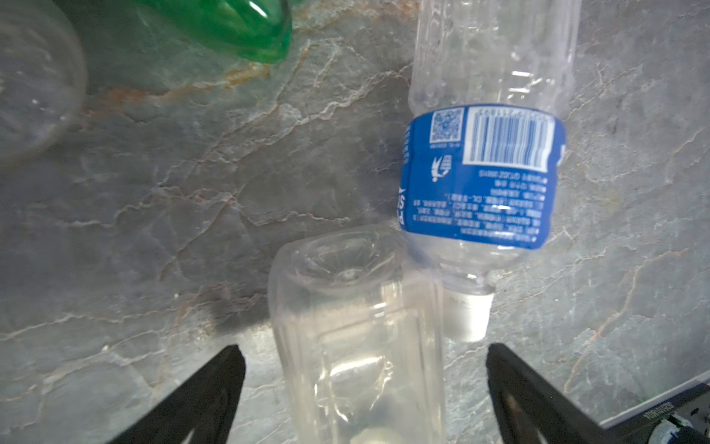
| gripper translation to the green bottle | 3 cm left; 10 cm up; 3 cm forward |
